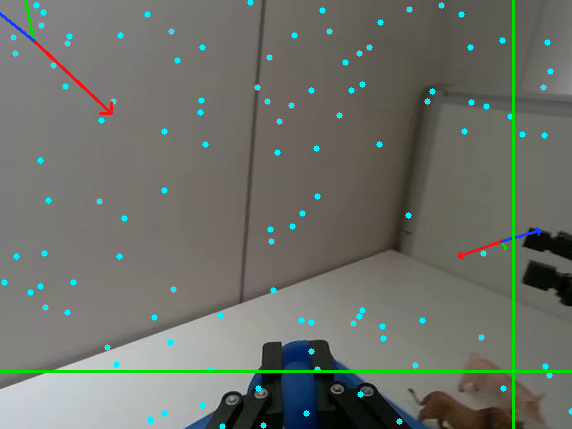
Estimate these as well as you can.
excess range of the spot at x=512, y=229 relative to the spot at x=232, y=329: 162 mm
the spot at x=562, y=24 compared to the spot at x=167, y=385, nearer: The spot at x=167, y=385
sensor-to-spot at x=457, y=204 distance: 807 mm
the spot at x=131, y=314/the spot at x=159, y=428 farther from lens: The spot at x=131, y=314
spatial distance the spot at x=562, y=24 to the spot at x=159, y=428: 1561 mm
